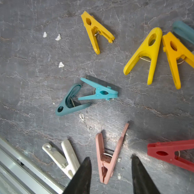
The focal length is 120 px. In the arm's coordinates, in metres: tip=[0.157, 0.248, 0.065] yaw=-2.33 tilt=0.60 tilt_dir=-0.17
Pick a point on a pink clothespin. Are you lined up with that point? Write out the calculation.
Pink clothespin: at (107, 169)
Going straight down, the gripper lands at: (126, 141)
Offset right in the image ~ -0.024 m
Offset up in the image ~ -0.035 m
Image right, in the arm's axes = (cos(yaw), sin(yaw)) = (cos(-2.33), sin(-2.33)) = (-0.688, -0.725)
Image up, in the arm's axes = (-sin(yaw), cos(yaw)) = (0.725, -0.688)
Move = offset right * image right + offset up * image up = -0.024 * (-0.688, -0.725) + (-0.035) * (0.725, -0.688) = (-0.009, 0.041) m
Goal = tip + move = (0.157, 0.248) + (-0.009, 0.041) = (0.148, 0.289) m
Length of the move = sqrt((-0.009)**2 + 0.041**2) = 0.042 m
Lined up (within 0.02 m)? 0.042 >= 0.02, so no
